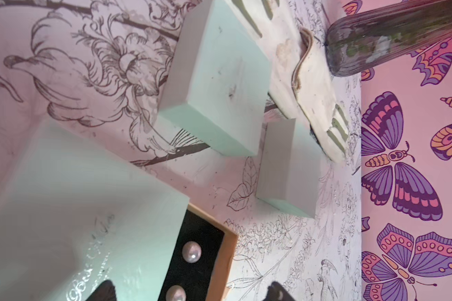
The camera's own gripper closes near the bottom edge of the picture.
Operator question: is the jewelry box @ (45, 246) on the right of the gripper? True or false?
false
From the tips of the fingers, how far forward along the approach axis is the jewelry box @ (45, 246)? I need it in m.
about 0.010 meters
